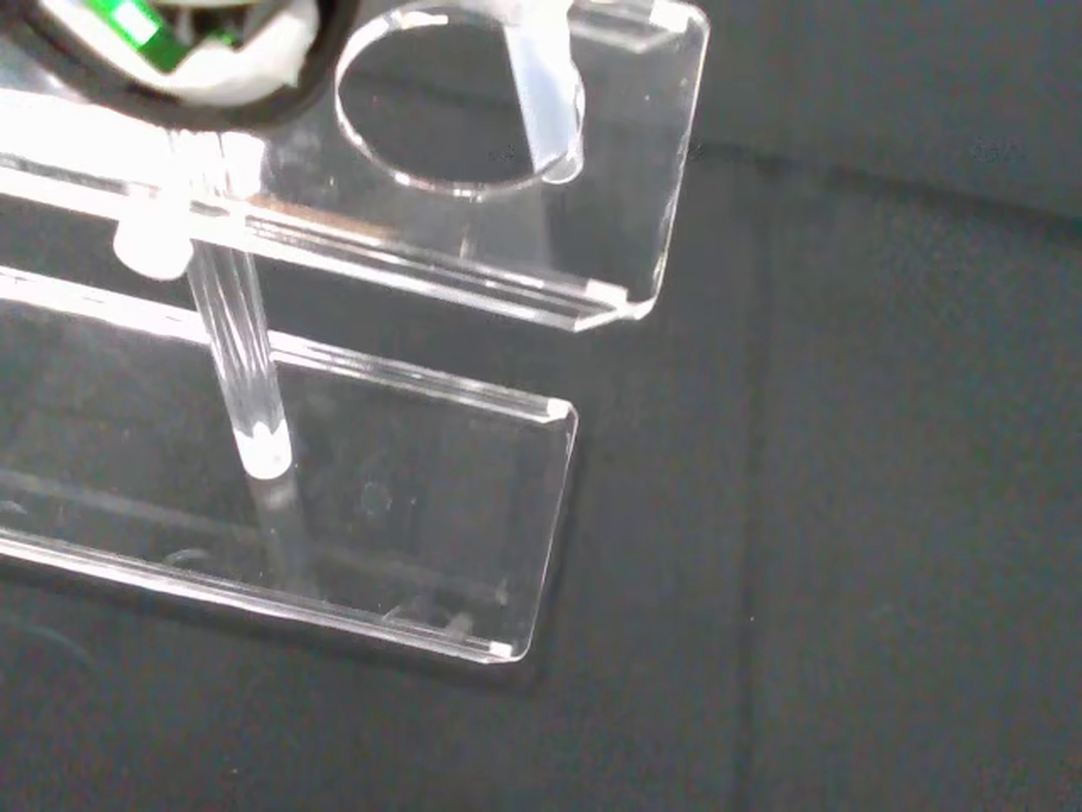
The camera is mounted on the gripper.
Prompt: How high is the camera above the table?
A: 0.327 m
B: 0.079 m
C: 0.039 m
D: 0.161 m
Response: A

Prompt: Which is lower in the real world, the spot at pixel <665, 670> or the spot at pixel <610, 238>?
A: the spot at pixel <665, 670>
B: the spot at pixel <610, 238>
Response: A

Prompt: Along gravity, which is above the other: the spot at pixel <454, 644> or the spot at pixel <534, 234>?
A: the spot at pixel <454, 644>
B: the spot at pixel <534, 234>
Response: B

